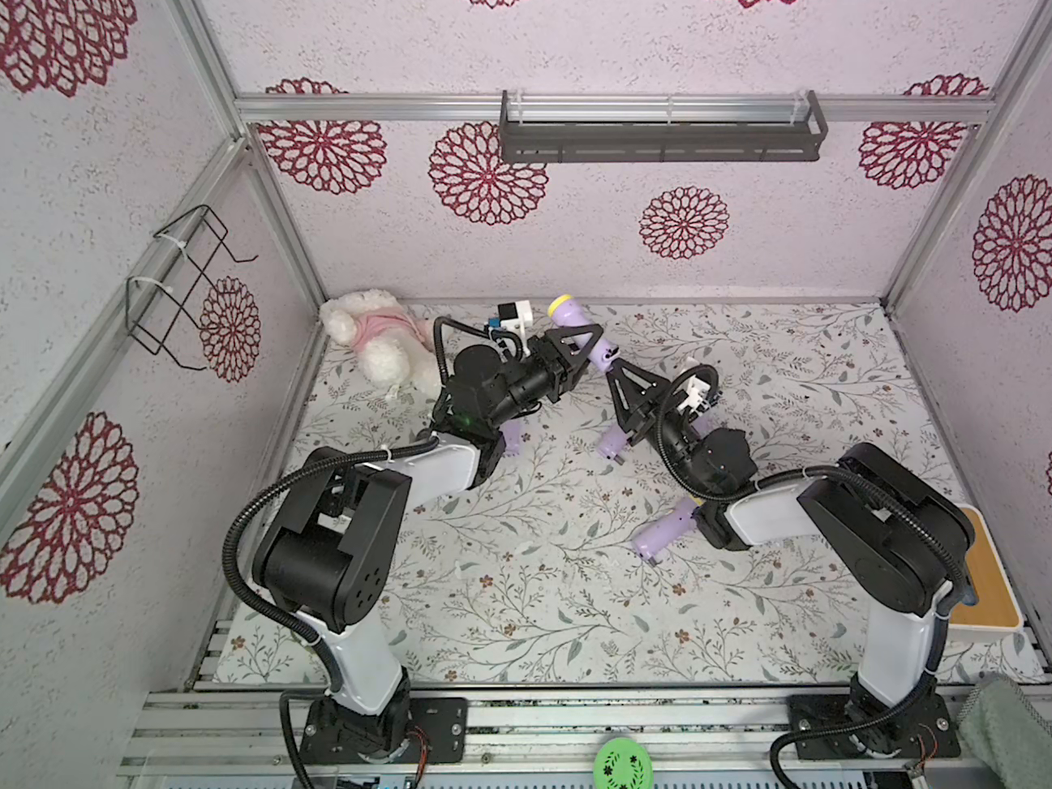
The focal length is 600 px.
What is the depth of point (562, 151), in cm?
89.0
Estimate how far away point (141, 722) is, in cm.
76.2
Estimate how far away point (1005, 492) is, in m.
0.955
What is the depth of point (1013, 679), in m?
0.788
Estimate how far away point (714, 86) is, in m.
0.940
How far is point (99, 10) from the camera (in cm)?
70.0
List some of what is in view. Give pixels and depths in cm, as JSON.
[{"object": "white plush toy pink", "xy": [397, 347], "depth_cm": 93.3}, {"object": "green round disc", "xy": [622, 765], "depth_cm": 69.2}, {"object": "green cloth", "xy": [1026, 755], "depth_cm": 71.3}]
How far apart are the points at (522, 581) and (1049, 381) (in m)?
0.819
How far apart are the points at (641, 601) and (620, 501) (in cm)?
15.9
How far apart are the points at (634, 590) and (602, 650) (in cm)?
9.4
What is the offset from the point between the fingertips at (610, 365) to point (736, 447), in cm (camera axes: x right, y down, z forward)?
14.1, 9.5, -11.9
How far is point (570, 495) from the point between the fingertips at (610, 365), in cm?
25.7
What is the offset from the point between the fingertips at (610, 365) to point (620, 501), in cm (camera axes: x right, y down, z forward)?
2.2, 21.8, 13.7
